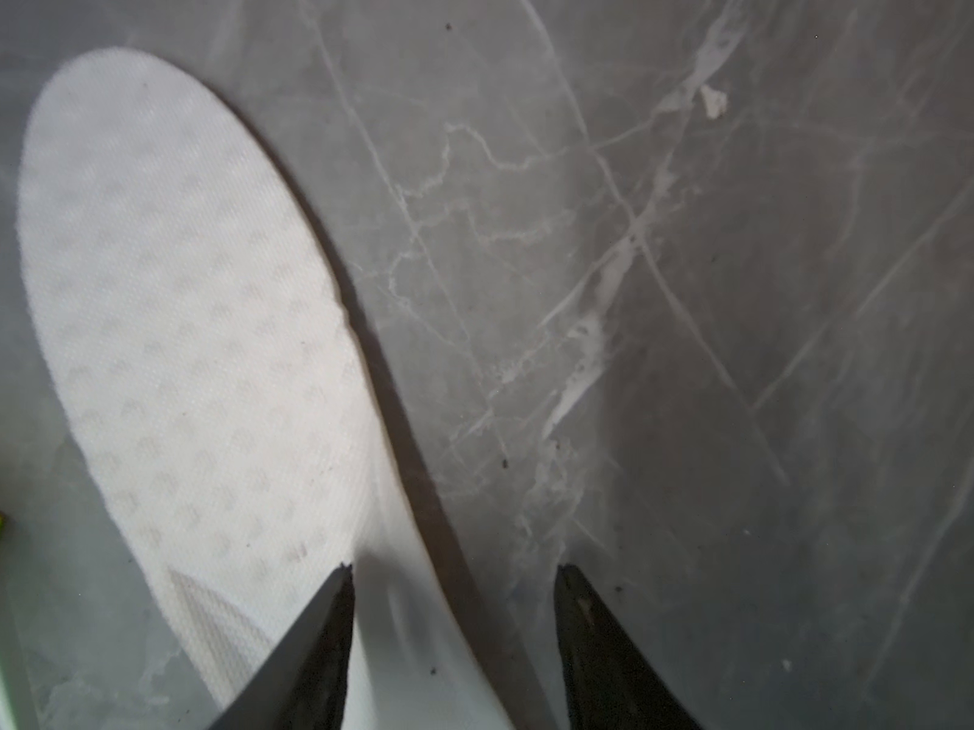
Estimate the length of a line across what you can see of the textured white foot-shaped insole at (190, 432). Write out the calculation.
Real span ≈ 7.4 cm
Edge pixels: (91, 472), (363, 365)
Span in the image = √((363 − 91)² + (472 − 365)²) = 292 px
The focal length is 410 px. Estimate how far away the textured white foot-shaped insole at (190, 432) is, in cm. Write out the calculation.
Distance = focal length × real span / span in the image = 410 × 7.4 / 292 = 10.4 cm
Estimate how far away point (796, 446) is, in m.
0.107
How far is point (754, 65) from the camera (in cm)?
9.9
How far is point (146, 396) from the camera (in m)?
0.101
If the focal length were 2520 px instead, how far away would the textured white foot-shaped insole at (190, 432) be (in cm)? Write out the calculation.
Distance = focal length × real span / span in the image = 2520 × 7.4 / 292 = 63.9 cm
